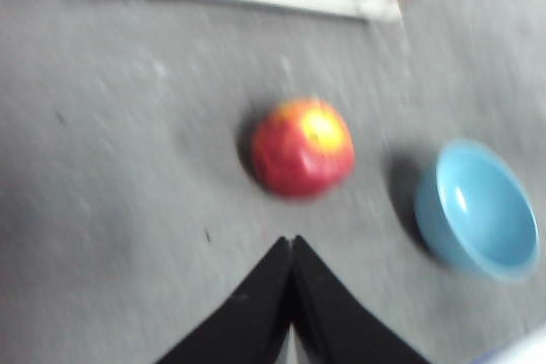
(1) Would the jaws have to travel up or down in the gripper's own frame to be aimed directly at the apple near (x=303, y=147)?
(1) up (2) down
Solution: 2
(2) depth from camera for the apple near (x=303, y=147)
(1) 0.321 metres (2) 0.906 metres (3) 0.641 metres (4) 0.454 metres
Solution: 1
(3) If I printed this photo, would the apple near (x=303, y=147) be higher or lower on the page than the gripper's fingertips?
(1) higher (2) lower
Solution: 1
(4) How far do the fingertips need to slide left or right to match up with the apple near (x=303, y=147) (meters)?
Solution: Right: 0.007 metres
